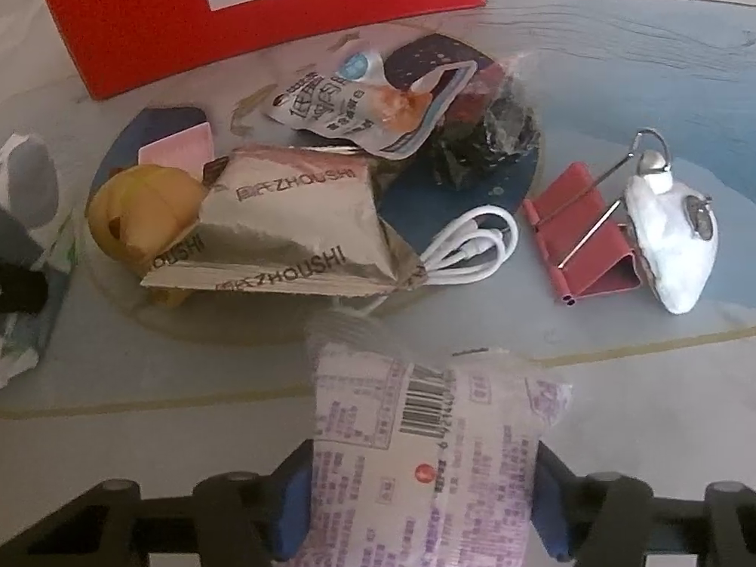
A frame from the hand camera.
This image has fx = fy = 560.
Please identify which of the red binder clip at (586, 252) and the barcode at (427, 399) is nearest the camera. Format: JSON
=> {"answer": "barcode"}
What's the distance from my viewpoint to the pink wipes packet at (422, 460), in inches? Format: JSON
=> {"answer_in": 4.8}
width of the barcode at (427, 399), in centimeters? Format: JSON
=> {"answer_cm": 1.1}
